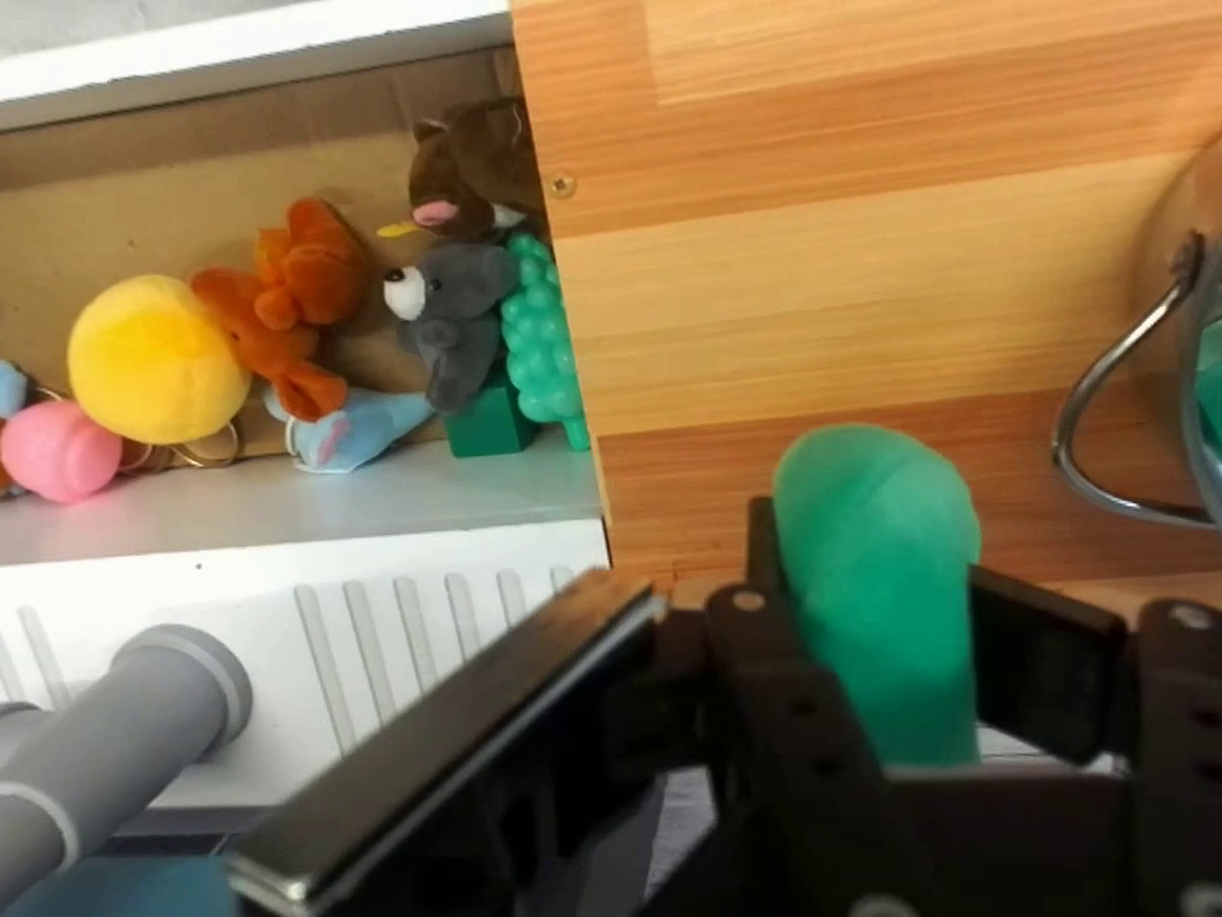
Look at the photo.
1. If the robot grabbed the yellow ball when it meant to grab the round green plush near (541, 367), did it err to the right or left?
Left
2. Turn the picture a full 360 degrees. Is the round green plush now to the left or right of the yellow ball?
Right
